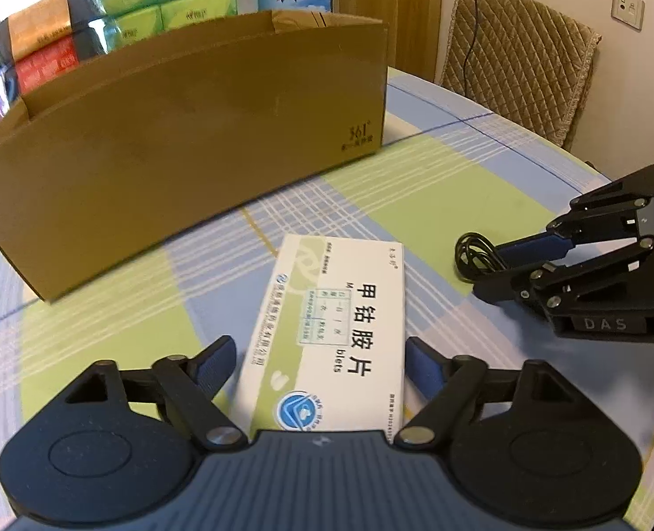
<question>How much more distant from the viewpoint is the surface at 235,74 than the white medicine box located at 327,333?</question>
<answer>3.4cm.</answer>
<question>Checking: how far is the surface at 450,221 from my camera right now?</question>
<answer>24.1cm or so.</answer>
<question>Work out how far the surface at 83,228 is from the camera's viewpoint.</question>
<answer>Roughly 17.8cm.</answer>
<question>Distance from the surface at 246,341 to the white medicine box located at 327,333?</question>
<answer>Close to 5.7cm.</answer>
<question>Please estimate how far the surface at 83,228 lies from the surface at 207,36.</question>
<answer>Estimated: 27.9cm.</answer>
